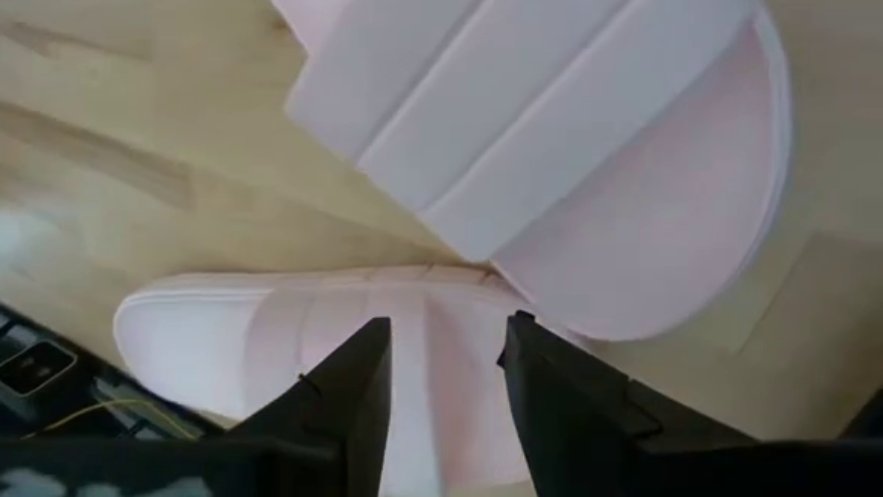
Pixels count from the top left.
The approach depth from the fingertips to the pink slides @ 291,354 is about 0.060m.
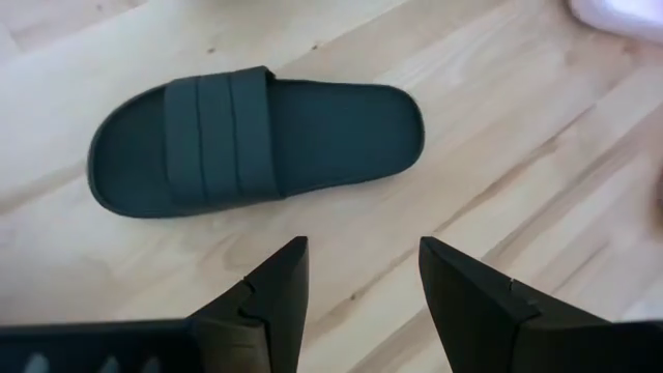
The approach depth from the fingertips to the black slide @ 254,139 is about 0.106m.
